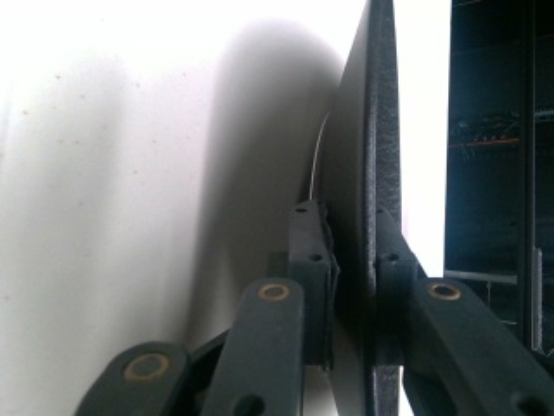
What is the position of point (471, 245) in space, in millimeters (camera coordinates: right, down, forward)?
(886, 169, 1646)

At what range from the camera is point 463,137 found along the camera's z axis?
6.035ft

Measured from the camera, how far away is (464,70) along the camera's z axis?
1.315m

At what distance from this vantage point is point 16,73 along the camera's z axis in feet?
0.282

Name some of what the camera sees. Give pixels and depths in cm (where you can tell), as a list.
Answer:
- black textured plate (376, 130)
- cream tray (68, 174): 9.5 cm

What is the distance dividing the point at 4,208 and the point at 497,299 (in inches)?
69.73

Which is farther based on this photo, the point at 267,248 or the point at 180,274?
the point at 267,248

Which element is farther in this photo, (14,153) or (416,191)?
(416,191)

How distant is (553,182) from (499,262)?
1.452 ft

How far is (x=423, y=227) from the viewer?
371mm

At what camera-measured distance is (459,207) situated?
1732mm

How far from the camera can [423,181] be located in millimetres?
373

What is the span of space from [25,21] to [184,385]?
0.282 feet

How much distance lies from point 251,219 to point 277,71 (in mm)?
66

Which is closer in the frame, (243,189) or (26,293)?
(26,293)

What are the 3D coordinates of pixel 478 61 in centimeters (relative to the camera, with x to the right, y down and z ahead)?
(71.6, -52.0, 127.9)

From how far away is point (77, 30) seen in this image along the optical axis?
0.316ft

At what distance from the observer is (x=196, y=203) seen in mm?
127
